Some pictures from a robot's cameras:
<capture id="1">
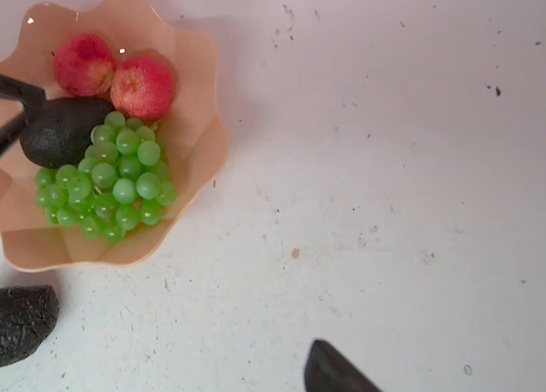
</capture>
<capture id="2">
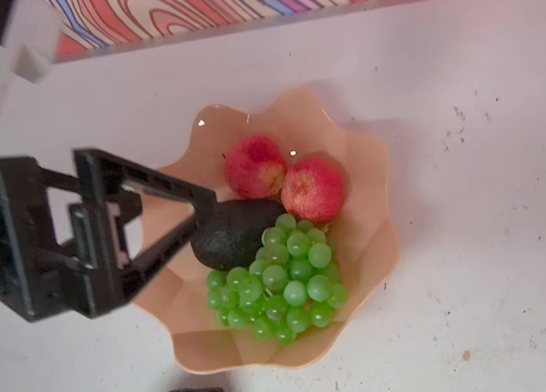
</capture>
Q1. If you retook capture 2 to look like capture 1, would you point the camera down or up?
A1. Down.

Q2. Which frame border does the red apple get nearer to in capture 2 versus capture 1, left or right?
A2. Right.

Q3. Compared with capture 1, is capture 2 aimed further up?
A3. Yes.

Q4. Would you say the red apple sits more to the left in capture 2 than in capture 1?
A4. No.

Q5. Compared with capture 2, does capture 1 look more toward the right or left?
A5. Right.

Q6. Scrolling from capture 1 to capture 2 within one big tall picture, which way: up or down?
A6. Up.

